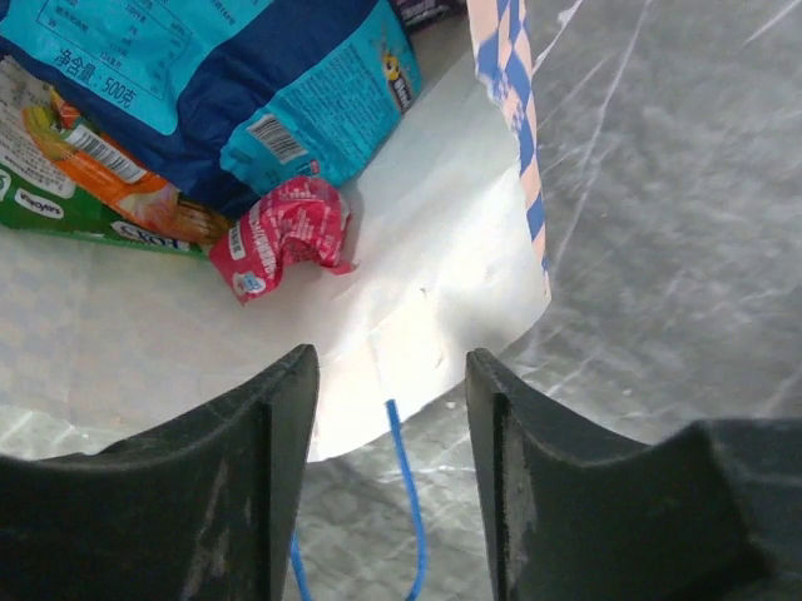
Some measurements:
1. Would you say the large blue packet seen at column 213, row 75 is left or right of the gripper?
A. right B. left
B
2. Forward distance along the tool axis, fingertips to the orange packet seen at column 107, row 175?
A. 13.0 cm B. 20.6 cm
A
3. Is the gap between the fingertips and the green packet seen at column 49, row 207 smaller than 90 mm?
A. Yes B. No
B
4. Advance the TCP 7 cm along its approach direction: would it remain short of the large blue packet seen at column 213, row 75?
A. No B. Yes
B
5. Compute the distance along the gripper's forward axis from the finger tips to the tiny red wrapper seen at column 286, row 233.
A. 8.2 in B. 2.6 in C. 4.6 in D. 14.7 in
C
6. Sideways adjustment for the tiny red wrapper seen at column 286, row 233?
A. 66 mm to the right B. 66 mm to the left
B
